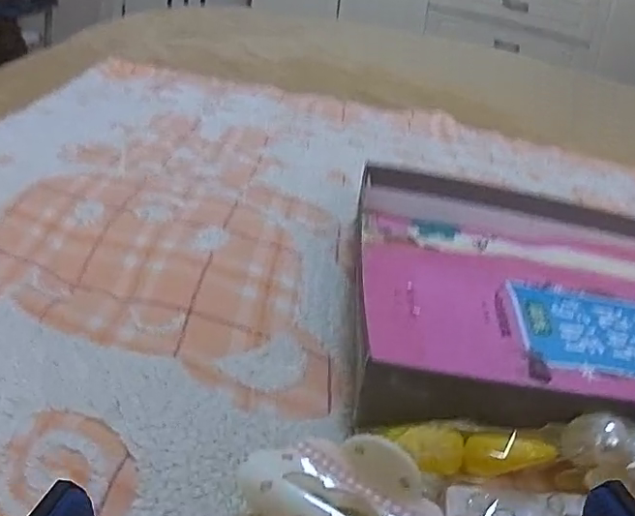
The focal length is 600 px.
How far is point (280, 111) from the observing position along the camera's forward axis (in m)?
0.633

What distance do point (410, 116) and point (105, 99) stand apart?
1.126 feet

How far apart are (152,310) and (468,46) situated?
1426 millimetres

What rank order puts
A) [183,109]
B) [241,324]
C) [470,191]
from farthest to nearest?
1. [183,109]
2. [470,191]
3. [241,324]

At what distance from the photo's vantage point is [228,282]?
0.324 m

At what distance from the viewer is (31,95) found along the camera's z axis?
613mm

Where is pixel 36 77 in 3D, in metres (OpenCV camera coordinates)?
(-0.366, -0.244, 0.699)

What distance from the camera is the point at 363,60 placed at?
3.346 feet

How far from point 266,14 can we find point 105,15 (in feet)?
6.847

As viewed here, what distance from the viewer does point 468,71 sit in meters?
1.124

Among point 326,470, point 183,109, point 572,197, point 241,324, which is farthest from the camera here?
point 183,109

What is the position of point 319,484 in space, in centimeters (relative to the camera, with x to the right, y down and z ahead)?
(0.1, 7.1, 17.9)

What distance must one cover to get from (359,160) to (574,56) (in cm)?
248.7

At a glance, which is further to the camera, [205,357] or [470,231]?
[470,231]

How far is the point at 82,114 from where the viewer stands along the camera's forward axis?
0.551 metres

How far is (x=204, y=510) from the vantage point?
0.619 feet

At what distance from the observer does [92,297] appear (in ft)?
0.975

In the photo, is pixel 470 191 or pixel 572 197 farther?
pixel 572 197

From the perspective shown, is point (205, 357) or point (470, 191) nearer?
point (205, 357)

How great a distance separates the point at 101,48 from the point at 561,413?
2.956 ft

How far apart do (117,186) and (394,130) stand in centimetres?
31.9

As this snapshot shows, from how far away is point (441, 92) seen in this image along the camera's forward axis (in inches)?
34.05

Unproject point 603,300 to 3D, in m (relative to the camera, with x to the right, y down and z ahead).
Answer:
(0.190, 0.025, 0.365)
